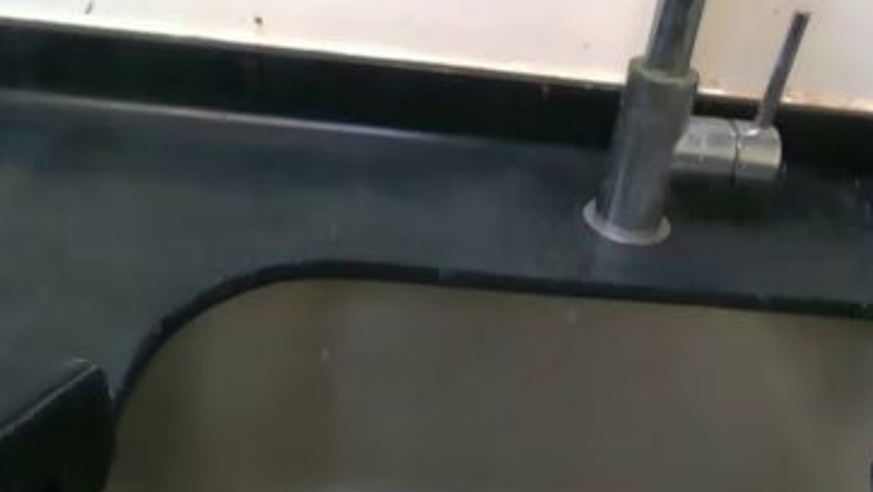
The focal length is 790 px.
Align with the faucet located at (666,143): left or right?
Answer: right
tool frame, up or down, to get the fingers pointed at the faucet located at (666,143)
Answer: down
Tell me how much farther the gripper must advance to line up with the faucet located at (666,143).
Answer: 30.5 centimetres
